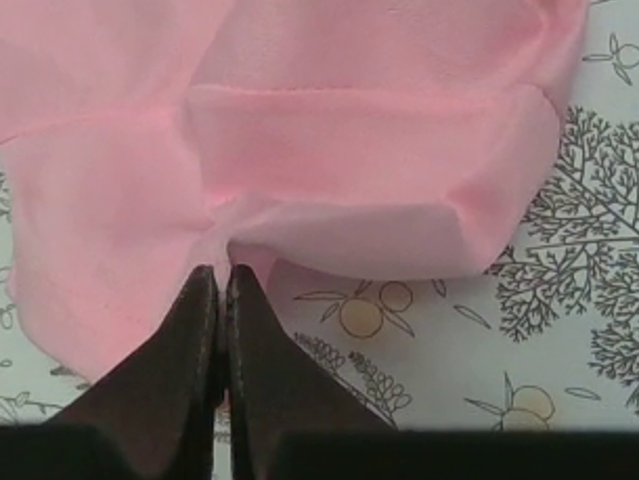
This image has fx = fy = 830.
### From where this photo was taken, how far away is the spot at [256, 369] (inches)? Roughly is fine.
4

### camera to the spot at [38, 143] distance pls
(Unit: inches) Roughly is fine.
10

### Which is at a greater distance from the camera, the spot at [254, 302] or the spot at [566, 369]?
spot at [566, 369]

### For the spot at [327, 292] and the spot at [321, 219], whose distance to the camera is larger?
spot at [327, 292]

